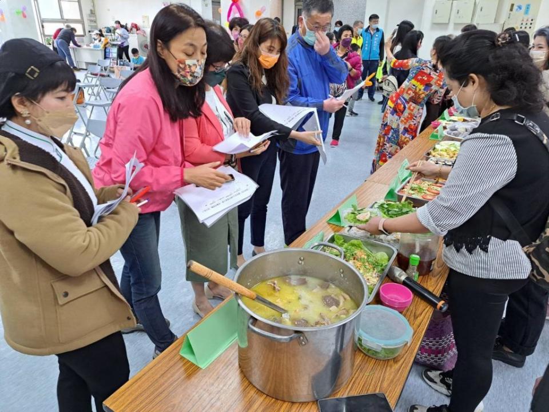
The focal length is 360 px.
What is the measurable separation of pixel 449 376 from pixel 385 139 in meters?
2.18

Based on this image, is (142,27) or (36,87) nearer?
(36,87)

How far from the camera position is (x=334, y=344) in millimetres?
725

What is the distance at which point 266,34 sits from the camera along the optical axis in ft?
6.19

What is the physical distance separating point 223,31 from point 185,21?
39cm

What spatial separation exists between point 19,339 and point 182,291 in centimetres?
132

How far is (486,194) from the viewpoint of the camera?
93cm

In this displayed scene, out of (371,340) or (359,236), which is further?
(359,236)

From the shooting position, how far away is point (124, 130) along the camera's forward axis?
1.19 m

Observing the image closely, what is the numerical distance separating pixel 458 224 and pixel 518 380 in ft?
4.07

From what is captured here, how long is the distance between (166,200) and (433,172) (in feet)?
4.24

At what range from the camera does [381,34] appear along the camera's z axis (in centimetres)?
755

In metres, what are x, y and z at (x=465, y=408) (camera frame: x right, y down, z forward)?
(0.65, 0.68, 1.20)

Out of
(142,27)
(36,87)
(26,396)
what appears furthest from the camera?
(142,27)

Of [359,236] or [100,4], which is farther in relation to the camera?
[100,4]

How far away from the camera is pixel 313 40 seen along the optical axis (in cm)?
207

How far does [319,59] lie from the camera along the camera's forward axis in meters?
2.16

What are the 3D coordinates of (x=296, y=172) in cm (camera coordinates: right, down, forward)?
(14, -21, 229)

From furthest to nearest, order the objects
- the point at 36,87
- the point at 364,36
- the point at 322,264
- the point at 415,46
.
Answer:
the point at 364,36, the point at 415,46, the point at 322,264, the point at 36,87

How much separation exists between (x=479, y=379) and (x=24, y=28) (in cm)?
820

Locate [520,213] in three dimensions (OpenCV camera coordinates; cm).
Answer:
(67, 2, 97)

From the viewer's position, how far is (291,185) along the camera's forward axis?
234 cm

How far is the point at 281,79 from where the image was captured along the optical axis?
2039 millimetres
